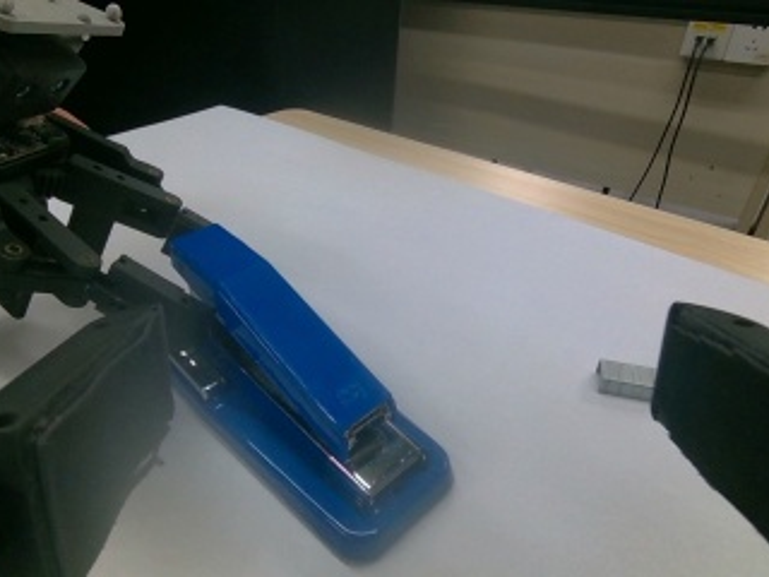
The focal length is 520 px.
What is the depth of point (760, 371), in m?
0.071
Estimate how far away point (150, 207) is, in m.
0.236
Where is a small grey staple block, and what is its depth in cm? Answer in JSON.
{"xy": [626, 378], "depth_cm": 21.2}
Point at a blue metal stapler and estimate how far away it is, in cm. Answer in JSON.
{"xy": [277, 383], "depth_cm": 18.0}
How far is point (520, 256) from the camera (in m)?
0.308
